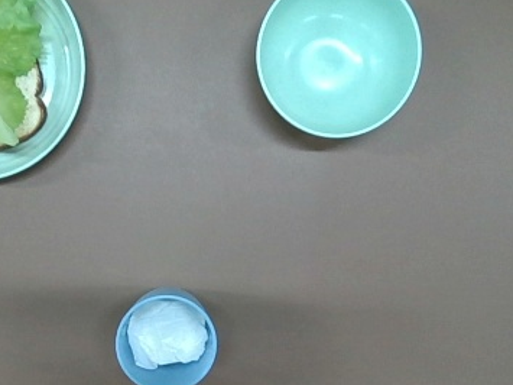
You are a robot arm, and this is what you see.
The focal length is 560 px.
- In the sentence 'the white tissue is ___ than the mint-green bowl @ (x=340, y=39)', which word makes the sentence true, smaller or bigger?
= smaller
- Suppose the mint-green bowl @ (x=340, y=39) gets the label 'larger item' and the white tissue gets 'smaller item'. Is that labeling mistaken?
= no
